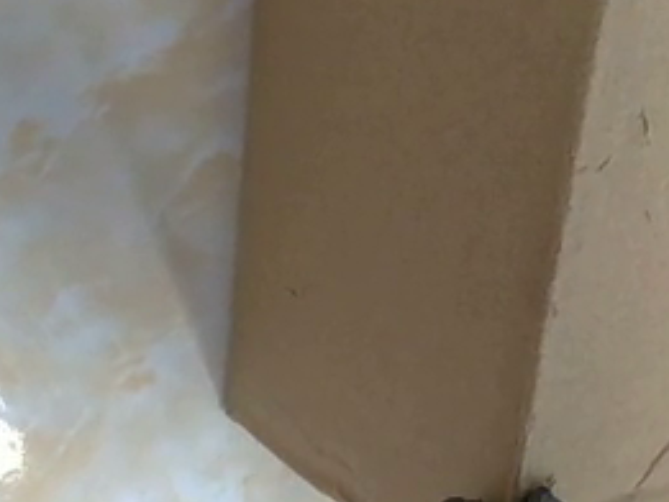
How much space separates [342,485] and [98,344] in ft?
0.208

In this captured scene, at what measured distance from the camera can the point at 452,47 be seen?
0.140m

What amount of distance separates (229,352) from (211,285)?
0.015 metres

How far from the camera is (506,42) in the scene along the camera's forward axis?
130mm

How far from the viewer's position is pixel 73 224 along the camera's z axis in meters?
0.201

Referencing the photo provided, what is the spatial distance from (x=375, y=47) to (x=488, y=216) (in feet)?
0.127

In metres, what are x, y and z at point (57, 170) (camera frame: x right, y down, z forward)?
(-0.050, -0.014, 0.197)

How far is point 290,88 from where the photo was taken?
7.44 inches

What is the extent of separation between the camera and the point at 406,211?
0.152 meters

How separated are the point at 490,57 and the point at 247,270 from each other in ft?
0.301

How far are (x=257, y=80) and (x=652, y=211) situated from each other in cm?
9.6

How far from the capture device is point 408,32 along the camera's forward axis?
5.90 inches

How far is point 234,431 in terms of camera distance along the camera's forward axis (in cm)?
23.0

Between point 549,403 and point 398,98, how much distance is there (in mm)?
51

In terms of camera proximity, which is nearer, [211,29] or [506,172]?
[506,172]

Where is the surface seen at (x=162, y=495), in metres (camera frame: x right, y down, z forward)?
(-0.038, 0.054, 0.225)

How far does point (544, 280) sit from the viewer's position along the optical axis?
4.97 inches

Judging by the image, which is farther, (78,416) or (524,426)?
(78,416)

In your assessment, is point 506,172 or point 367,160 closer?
point 506,172

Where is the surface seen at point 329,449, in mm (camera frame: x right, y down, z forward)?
(-1, 35, 178)

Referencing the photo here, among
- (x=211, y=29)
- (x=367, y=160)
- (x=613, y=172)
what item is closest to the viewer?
(x=613, y=172)

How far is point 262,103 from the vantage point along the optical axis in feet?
0.661

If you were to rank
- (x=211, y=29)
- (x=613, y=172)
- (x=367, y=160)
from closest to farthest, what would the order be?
1. (x=613, y=172)
2. (x=367, y=160)
3. (x=211, y=29)
